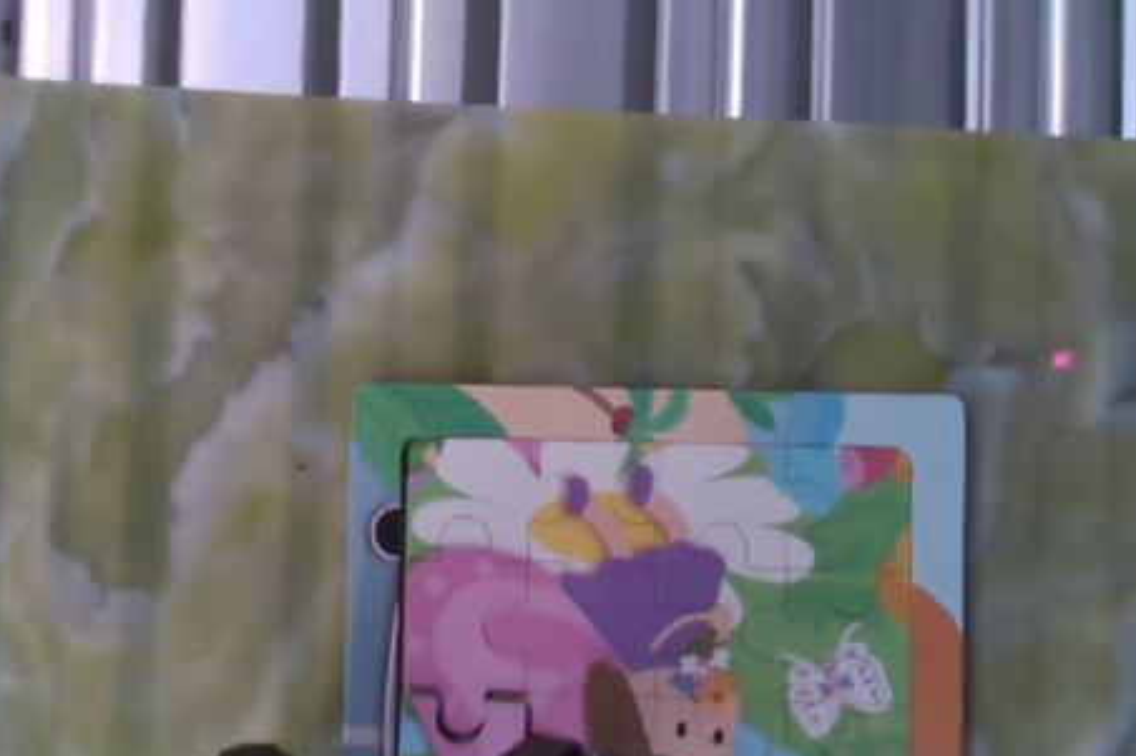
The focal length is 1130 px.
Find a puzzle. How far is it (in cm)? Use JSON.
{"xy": [667, 604], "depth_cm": 27.0}
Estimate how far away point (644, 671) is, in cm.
27.0
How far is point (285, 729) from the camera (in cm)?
27.7
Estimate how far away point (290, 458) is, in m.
0.279
